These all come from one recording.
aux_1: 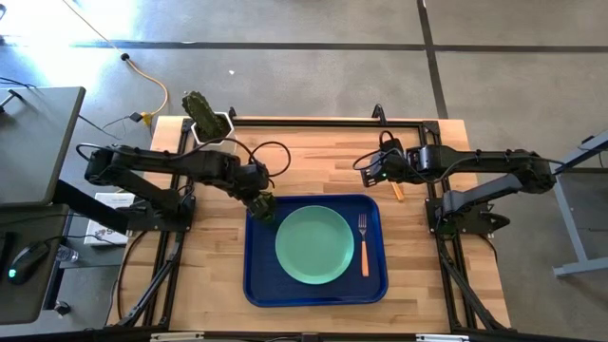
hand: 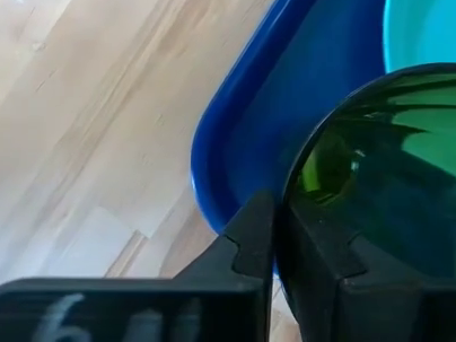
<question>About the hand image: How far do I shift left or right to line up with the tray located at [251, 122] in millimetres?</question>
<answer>left: 8</answer>
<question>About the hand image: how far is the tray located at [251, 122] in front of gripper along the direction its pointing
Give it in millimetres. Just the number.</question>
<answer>148</answer>
